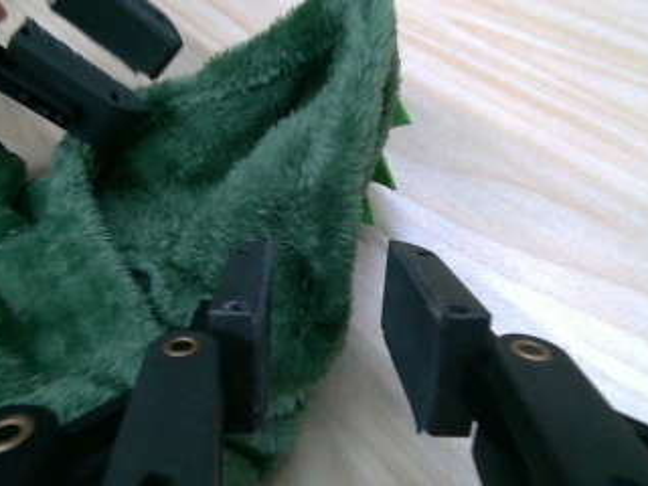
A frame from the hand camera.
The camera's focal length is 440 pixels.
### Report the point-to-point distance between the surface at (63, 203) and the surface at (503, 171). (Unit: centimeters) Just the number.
14.3

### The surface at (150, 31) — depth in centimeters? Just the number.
15.0

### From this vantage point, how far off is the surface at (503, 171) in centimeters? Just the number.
16.0

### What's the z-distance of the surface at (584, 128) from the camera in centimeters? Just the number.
16.4

